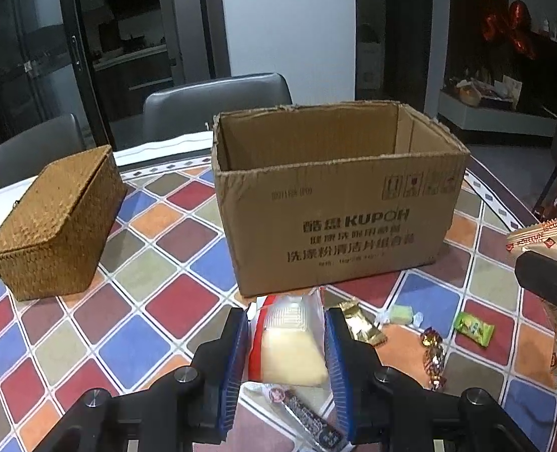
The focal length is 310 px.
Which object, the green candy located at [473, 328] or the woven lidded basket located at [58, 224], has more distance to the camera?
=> The woven lidded basket
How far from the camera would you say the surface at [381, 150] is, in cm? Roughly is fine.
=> 39 cm
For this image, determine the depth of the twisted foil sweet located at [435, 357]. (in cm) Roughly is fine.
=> 23 cm
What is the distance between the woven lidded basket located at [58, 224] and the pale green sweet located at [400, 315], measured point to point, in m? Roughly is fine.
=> 0.40 m
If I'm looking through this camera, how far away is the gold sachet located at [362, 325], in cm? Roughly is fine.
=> 28 cm
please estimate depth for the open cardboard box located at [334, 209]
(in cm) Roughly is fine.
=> 26 cm
